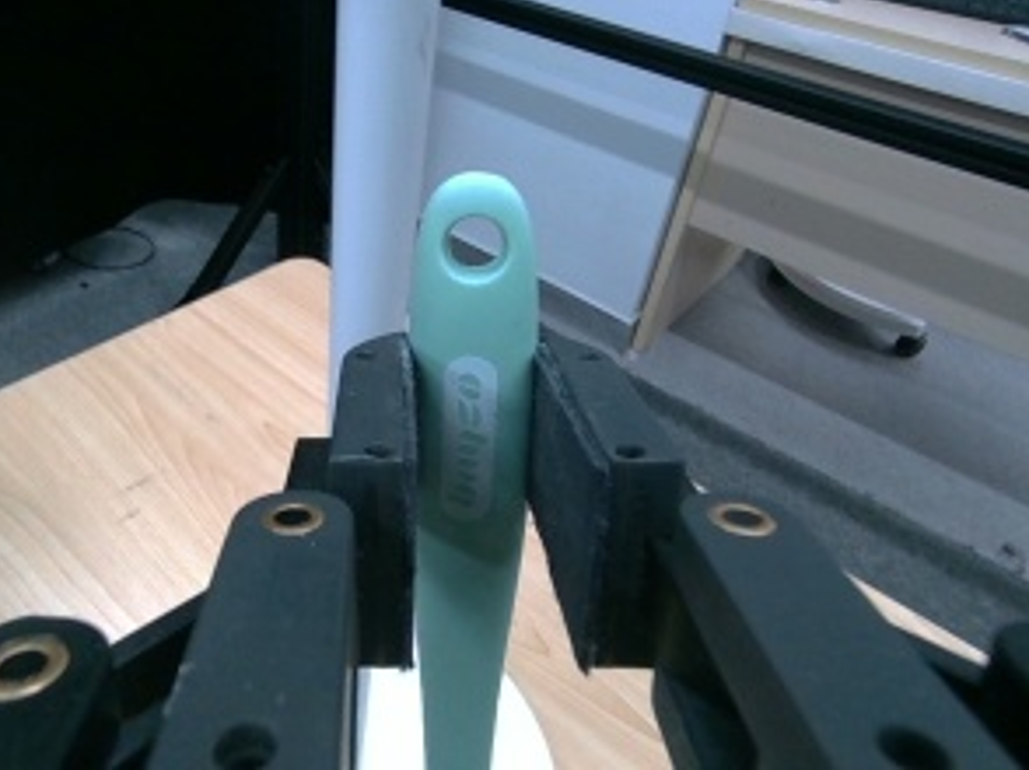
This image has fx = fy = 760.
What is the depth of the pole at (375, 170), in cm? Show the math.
Physical span ≈ 1.8 cm
Endpoints: (335, 167), (422, 174)
Span in the image = sqrt((422 - 335)^2 + (174 - 167)^2) = 87 px
Depth = focal length * physical span / span in the image = 760 * 1.8 / 87 = 15.7 cm
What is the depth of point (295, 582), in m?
0.061
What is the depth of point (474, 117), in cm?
167.1
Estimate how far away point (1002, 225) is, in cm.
114.7
